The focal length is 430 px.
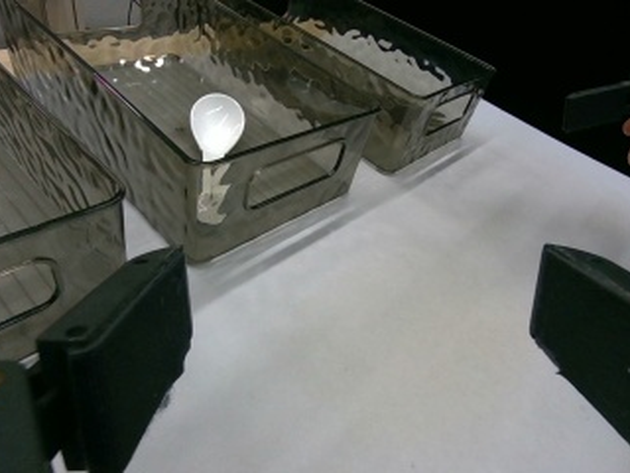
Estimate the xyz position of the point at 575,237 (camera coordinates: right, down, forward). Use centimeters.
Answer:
(23.5, 0.1, 37.5)

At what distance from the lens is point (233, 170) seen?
22.1cm

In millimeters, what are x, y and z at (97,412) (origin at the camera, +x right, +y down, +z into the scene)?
(-32, 26, 64)

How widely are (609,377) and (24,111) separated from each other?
0.891ft

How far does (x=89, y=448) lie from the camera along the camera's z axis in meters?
0.064

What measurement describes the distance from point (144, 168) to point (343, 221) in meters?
0.142

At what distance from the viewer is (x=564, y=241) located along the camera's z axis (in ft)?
1.203

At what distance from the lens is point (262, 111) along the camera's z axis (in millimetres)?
383

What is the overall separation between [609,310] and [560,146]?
0.528 m

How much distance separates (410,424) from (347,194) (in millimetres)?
184

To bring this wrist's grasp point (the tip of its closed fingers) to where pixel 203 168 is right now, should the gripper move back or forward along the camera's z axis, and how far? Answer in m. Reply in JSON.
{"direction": "forward", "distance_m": 0.096}

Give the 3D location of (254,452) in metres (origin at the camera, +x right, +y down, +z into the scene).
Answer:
(-0.027, 0.096, 0.190)

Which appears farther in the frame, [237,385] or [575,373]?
[237,385]

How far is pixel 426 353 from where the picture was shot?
0.816 ft

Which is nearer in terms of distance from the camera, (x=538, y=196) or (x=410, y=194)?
(x=410, y=194)

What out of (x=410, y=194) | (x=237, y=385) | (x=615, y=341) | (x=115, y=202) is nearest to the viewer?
(x=615, y=341)

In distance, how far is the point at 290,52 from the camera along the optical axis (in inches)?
13.22

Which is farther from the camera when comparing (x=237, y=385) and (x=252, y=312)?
(x=252, y=312)

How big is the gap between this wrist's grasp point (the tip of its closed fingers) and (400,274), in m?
0.185

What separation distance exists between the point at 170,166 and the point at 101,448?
0.175m

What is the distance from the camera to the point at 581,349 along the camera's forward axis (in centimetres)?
7.7

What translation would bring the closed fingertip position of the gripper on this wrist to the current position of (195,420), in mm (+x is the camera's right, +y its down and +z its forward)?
(-68, 77, 83)

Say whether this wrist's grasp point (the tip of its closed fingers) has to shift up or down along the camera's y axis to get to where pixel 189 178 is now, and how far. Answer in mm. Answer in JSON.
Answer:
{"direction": "up", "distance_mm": 35}

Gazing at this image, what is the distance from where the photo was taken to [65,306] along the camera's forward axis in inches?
7.62

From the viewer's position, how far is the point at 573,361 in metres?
0.080

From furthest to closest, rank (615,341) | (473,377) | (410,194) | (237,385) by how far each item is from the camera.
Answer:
(410,194) → (473,377) → (237,385) → (615,341)
